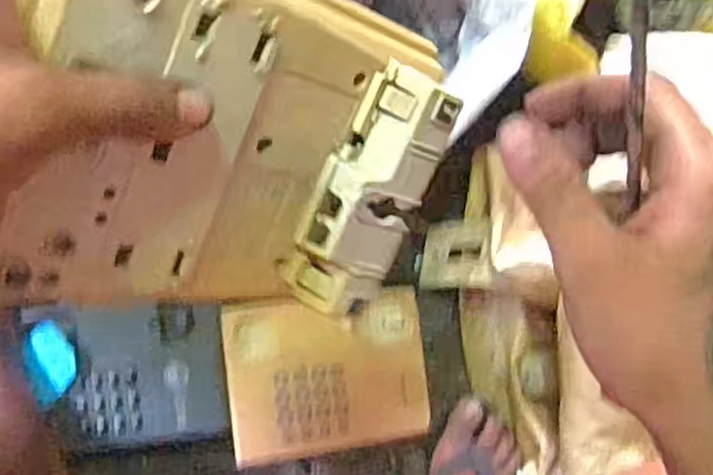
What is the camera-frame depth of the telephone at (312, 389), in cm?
71.8
